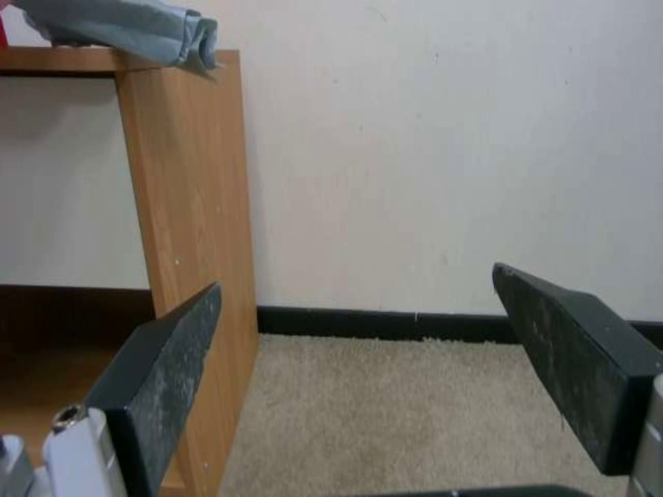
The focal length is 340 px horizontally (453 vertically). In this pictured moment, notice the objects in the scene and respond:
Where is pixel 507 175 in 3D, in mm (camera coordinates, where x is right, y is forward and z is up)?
(359, 683, 114)

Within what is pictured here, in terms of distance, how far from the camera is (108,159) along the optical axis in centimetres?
29.5

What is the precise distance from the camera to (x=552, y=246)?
0.735m

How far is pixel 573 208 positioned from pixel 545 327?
2.503 feet

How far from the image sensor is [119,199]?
1.014 feet

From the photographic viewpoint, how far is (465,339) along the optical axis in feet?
2.656

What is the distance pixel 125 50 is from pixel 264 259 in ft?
1.637

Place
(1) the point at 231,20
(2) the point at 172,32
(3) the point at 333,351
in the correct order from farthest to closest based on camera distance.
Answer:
(3) the point at 333,351 → (1) the point at 231,20 → (2) the point at 172,32

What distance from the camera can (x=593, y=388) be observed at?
0.255ft

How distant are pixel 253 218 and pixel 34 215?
40.1 centimetres

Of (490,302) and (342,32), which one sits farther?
(490,302)

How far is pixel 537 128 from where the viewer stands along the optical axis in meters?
0.651

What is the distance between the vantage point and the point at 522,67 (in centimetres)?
61.6

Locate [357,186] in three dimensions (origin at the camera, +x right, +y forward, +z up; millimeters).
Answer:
(52, 686, 98)

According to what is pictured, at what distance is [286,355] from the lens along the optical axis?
74.8 cm

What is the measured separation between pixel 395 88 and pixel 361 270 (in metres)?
0.294

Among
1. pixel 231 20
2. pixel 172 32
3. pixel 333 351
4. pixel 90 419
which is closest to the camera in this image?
pixel 90 419

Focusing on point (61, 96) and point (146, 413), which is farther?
point (61, 96)

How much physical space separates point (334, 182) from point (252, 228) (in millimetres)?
188

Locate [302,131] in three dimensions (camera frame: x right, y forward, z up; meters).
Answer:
(-0.057, 0.649, 0.172)

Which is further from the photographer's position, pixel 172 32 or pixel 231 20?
pixel 231 20

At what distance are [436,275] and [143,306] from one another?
637 mm

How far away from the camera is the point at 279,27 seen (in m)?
0.591
